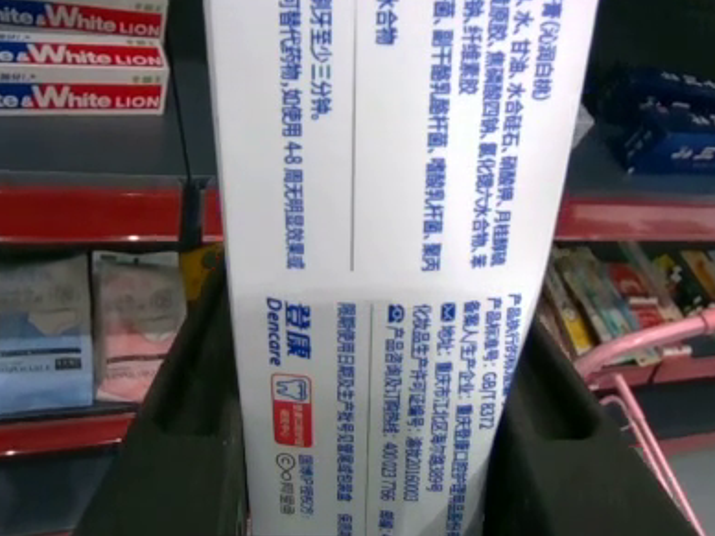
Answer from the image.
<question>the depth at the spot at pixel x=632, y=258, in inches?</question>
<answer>49.8in.</answer>
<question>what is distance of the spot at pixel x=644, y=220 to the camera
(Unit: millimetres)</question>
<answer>624mm.</answer>
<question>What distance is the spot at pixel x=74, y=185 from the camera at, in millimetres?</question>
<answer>381mm.</answer>
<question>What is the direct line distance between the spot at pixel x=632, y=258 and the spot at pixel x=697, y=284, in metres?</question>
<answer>0.146m.</answer>
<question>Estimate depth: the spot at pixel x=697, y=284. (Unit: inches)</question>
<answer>50.6in.</answer>
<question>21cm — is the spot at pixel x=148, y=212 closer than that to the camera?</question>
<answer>No.</answer>
